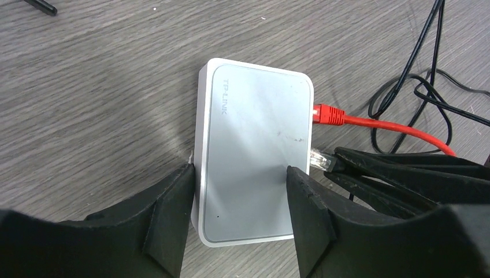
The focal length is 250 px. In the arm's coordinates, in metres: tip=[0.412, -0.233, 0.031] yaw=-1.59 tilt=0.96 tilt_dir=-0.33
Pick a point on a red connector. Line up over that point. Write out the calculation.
Red connector: at (329, 115)
Where the gripper would land: (240, 170)
Gap right in the picture: about 0.064 m
Gap up in the picture: about 0.036 m
Picture right, in the arm's axes = (cos(yaw), sin(yaw)) = (cos(-1.59), sin(-1.59)) = (-0.019, -1.000)
Picture up, in the arm's axes = (-sin(yaw), cos(yaw)) = (1.000, -0.019)
Move = gap right * picture right + gap up * picture up = 0.064 * (-0.019, -1.000) + 0.036 * (1.000, -0.019) = (0.035, -0.065) m
New position = tip + move = (0.412, -0.233) + (0.035, -0.065) = (0.447, -0.298) m
Length of the move = sqrt(0.035^2 + (-0.065)^2) = 0.074 m
Lined up before moving (within 0.02 m)? 0.074 >= 0.02, so no
